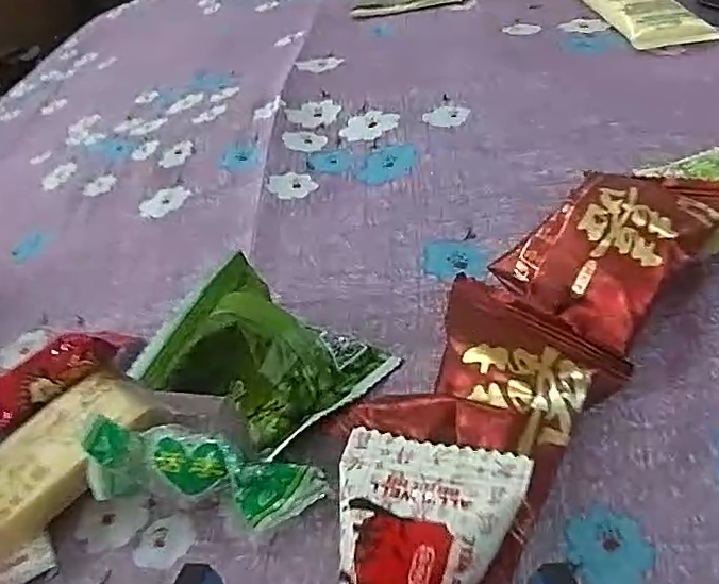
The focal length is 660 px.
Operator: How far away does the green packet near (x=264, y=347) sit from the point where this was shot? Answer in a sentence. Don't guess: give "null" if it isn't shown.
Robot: The camera is separated from the green packet near (x=264, y=347) by 17.2 cm.
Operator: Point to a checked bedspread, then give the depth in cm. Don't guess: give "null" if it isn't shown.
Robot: null
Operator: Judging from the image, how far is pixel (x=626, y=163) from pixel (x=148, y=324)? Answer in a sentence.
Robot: The Euclidean distance from pixel (x=626, y=163) to pixel (x=148, y=324) measures 18.8 cm.
